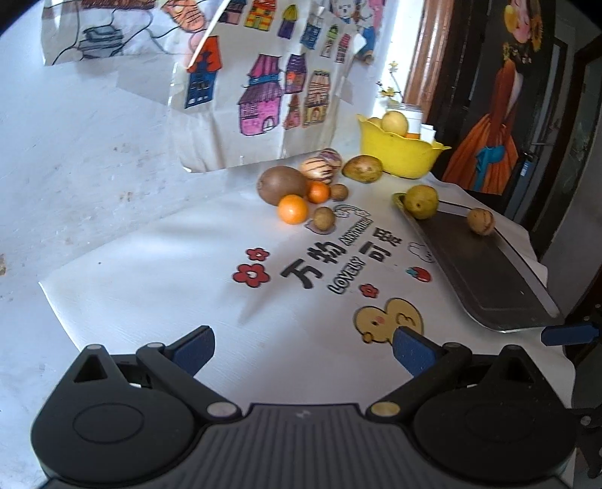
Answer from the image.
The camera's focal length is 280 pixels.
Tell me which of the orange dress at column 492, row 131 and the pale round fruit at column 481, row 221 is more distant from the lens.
the orange dress

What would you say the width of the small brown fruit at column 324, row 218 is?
~26 mm

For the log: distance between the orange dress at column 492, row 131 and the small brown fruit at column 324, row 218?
~1055 mm

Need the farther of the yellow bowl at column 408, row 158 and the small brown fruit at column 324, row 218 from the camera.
the yellow bowl

